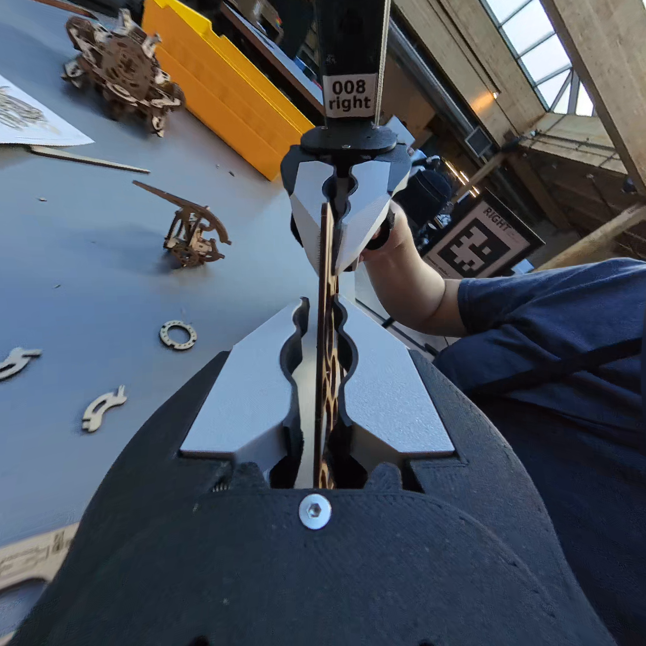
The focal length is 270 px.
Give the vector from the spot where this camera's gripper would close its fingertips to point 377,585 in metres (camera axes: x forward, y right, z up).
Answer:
(-0.111, 0.009, -0.055)

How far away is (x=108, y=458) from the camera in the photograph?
14.3 cm

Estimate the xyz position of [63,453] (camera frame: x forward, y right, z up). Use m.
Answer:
(0.133, -0.128, -0.064)

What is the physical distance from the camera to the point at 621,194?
15.229 ft

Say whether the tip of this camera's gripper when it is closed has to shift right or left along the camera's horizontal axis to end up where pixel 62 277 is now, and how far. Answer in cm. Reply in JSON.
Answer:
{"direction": "left", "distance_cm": 17.2}

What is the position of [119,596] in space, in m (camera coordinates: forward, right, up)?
(0.041, -0.031, -0.041)

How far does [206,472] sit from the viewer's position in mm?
60

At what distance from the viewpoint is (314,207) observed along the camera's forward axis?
0.509 feet

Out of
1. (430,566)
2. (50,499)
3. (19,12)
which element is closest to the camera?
(430,566)

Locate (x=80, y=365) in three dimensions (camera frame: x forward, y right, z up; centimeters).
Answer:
(15.8, -14.1, -2.5)

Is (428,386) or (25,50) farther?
(25,50)

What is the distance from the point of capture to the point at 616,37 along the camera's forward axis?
3025mm

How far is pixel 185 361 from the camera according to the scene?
20.1 cm

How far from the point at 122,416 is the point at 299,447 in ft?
0.41

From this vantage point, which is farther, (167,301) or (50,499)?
(167,301)

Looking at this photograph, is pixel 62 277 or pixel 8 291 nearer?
pixel 8 291

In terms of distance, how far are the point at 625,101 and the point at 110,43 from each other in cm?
559.6

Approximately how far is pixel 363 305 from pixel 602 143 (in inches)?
265.75

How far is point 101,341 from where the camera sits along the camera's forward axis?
0.568ft

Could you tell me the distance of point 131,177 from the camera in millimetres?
279

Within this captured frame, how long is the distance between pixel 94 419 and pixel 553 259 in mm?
6352

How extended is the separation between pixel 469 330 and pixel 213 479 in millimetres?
422

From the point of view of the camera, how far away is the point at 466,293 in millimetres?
397

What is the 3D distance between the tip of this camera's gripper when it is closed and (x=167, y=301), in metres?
0.14

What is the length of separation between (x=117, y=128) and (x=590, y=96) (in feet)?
17.98

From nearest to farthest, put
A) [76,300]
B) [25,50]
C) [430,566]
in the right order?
[430,566] < [76,300] < [25,50]

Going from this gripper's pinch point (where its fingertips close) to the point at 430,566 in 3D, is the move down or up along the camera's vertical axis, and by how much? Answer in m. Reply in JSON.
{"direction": "down", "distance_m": 0.053}
